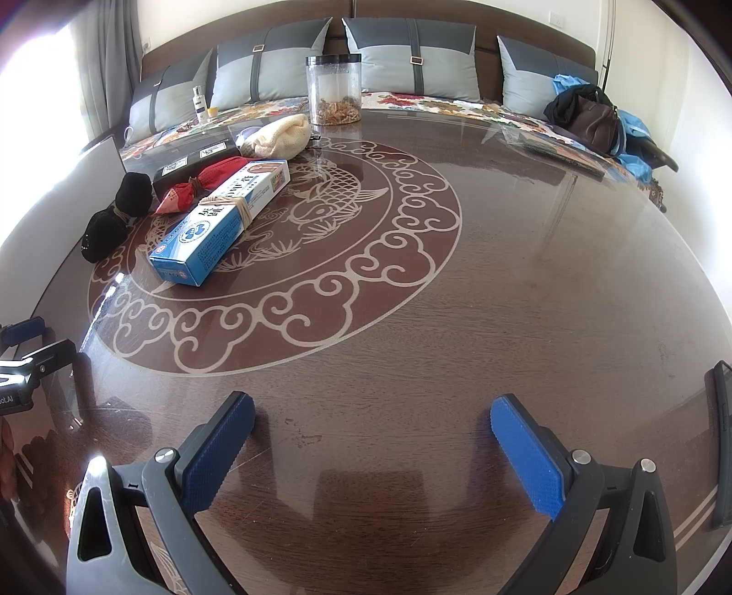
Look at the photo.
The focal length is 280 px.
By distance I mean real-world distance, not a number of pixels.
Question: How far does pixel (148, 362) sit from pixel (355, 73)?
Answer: 44.1 cm

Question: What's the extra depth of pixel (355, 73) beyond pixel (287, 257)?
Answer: 13.6 cm

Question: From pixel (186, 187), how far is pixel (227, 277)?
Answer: 13.1 cm

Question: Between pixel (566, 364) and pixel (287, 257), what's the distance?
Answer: 17.8 cm

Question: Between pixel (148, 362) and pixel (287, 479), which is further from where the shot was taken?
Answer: pixel (148, 362)

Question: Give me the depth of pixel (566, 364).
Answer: 12.5 cm

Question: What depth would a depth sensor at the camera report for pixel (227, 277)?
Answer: 16.2 cm

